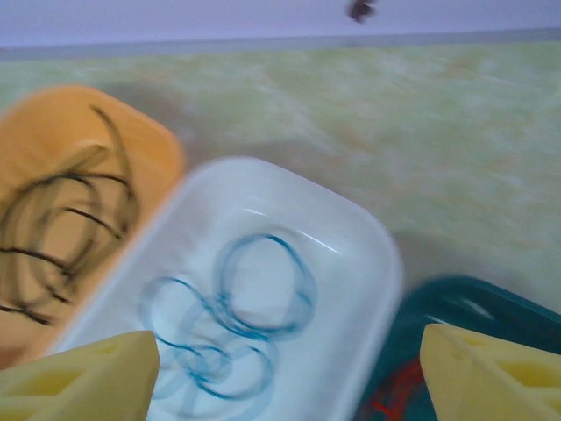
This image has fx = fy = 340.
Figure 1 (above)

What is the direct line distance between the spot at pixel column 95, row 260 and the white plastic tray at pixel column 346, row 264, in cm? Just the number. 20.8
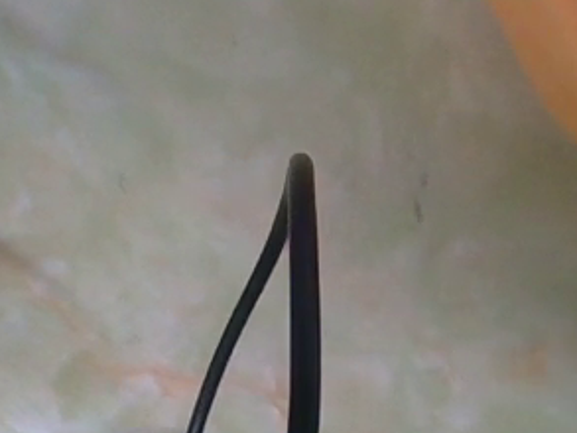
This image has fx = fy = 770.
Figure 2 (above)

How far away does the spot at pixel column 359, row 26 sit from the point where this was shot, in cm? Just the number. 20.9
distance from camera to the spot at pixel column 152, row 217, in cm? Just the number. 20.7
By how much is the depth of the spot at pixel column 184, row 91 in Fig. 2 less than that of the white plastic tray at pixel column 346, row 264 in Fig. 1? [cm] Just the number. 5.8
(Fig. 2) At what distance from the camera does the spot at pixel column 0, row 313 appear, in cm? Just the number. 20.6
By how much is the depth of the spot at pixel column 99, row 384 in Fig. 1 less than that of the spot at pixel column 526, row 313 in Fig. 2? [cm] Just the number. 13.0
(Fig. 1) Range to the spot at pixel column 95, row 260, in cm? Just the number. 28.4
